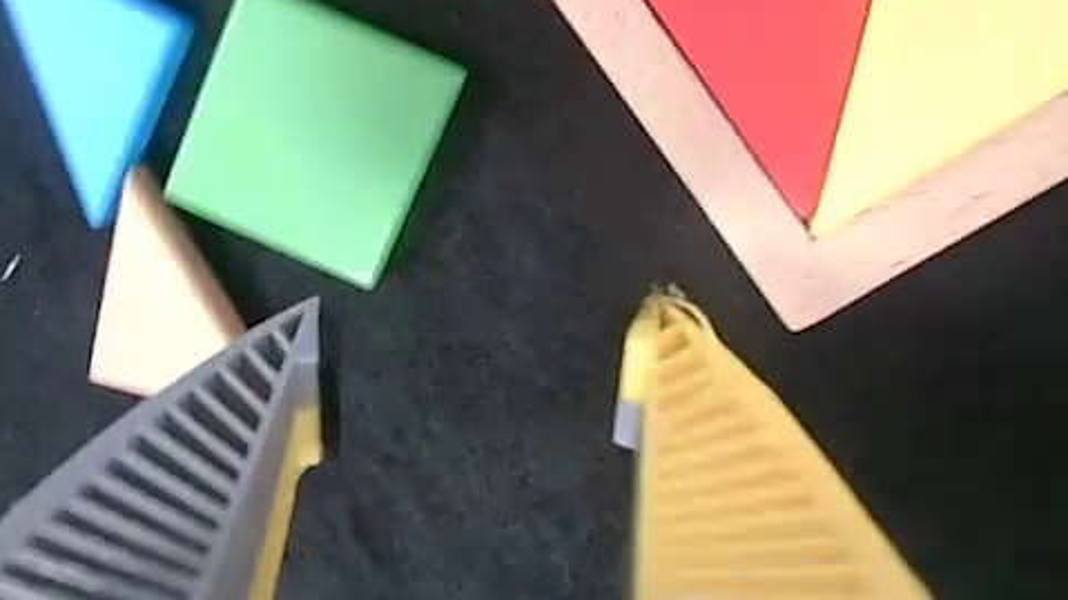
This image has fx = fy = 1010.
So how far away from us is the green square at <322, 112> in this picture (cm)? 14.3 cm.
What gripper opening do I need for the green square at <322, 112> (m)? 0.034 m.
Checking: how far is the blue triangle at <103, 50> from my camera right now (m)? 0.147 m.
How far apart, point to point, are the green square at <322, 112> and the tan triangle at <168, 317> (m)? 0.041 m.
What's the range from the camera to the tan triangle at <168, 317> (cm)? 15.5 cm.
